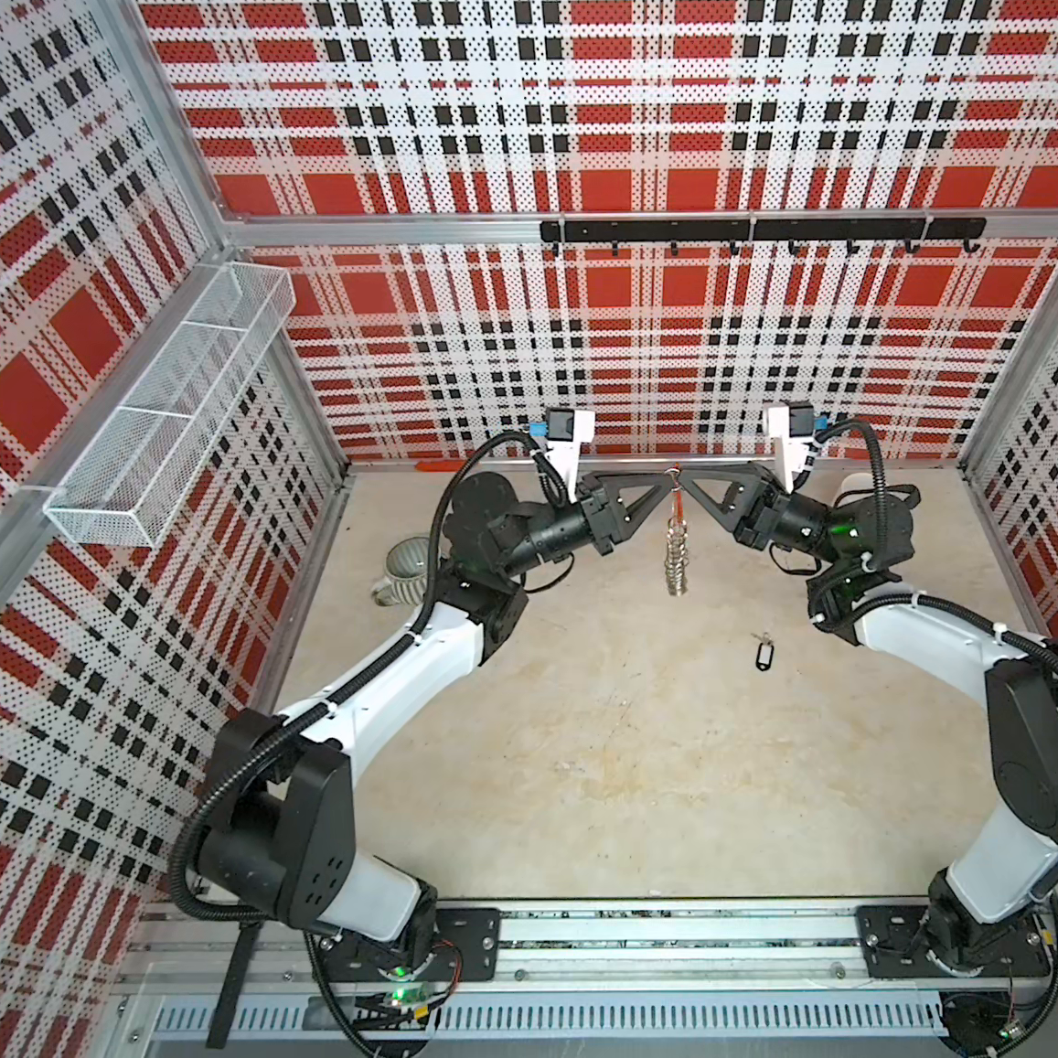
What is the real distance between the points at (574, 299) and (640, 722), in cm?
64.1
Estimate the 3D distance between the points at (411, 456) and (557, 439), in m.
0.717
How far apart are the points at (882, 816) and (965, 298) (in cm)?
76.9
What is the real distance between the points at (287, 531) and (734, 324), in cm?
81.9
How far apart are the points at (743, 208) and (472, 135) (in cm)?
36.9
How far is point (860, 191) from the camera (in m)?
0.907
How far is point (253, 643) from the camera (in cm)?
102.2
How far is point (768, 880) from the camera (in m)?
0.792
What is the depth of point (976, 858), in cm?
61.2
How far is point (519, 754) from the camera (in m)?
0.900
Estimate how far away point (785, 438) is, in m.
0.665
